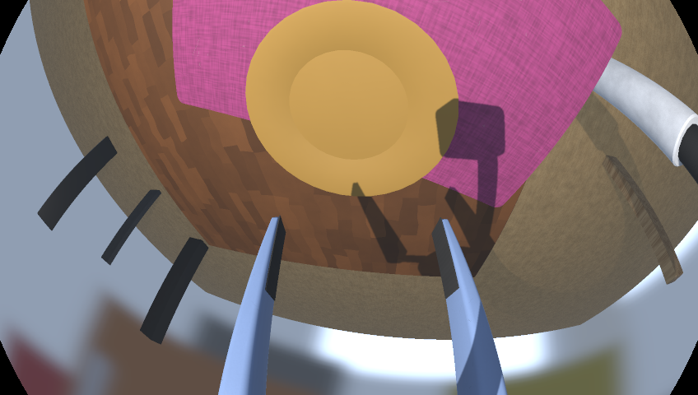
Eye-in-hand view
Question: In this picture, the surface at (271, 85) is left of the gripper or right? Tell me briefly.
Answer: The answer is left.

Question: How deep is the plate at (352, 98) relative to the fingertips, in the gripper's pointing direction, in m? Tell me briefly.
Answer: About 0.120 metres, forward only.

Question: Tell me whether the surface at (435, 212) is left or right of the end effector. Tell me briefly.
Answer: Hmm, right.

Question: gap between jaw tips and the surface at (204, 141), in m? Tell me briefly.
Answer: Close to 0.260 metres.

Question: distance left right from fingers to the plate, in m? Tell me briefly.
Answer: From here, 0.003 metres left.

